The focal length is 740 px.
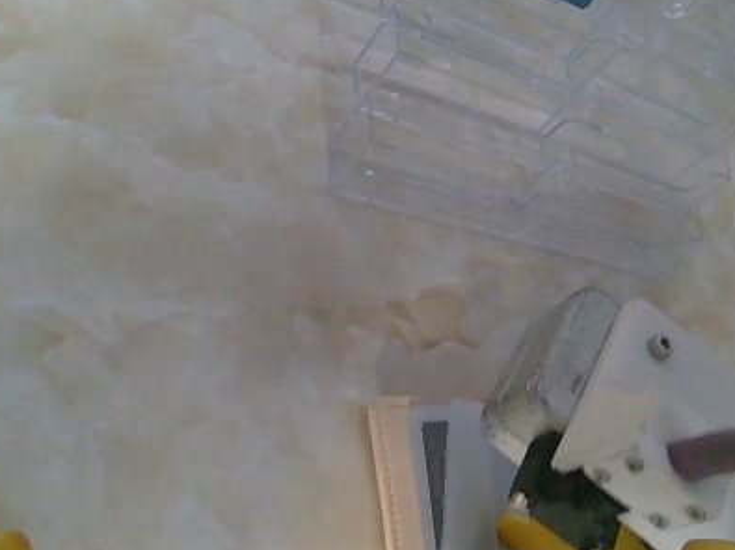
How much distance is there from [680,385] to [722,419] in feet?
0.039

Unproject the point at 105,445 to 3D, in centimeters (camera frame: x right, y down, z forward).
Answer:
(-7.7, 5.0, 21.0)

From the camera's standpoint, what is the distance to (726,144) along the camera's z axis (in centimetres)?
49.2

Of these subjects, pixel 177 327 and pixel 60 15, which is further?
pixel 60 15

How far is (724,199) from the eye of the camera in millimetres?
464

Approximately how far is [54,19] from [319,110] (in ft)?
0.344

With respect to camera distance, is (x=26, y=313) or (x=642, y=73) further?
(x=642, y=73)

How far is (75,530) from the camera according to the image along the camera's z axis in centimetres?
19.7

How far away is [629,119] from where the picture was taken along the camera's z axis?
43.6 centimetres

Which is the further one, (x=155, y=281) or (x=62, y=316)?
(x=155, y=281)

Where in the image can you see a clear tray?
(547, 153)

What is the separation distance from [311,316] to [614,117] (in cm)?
25.2

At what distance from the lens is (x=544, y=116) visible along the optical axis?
392 mm

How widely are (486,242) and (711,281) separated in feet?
0.555

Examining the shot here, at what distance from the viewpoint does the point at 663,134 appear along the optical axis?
0.452 metres

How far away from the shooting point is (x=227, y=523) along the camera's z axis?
220mm

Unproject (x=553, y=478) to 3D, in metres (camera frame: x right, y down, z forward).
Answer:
(0.041, 0.045, 0.159)

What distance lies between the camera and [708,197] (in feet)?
1.484
